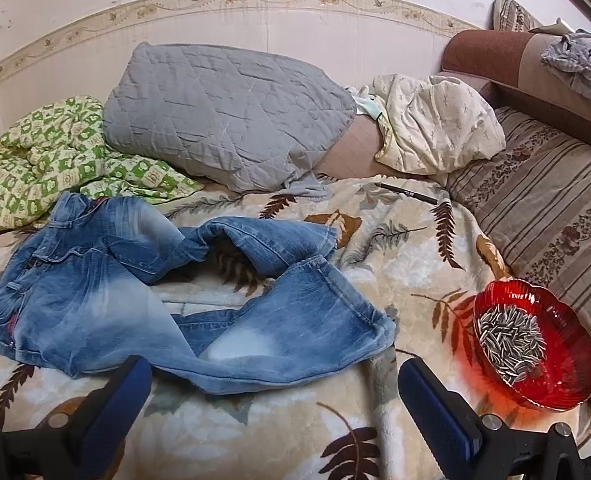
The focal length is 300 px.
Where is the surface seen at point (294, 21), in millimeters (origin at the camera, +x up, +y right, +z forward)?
(710, 13, 768)

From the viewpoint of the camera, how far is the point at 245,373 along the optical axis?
188 mm

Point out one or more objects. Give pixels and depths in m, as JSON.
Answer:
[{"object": "leaf-print blanket", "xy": [247, 450], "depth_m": 0.194}]

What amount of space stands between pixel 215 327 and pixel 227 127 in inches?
16.42

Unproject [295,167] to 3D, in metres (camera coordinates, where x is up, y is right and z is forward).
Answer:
(0.153, 0.002, 0.617)

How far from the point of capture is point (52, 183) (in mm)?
456

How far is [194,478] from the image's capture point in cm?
16.7

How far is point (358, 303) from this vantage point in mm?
284

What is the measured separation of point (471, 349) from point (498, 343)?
1.70 inches

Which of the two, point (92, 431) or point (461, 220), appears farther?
point (461, 220)

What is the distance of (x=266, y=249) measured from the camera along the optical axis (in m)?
0.341

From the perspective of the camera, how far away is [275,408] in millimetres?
229

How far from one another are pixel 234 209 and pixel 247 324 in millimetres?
324

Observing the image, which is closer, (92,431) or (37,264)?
(92,431)

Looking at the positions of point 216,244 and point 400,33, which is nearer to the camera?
point 216,244

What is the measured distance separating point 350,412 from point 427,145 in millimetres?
668

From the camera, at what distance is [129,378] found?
81mm

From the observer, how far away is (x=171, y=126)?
558mm
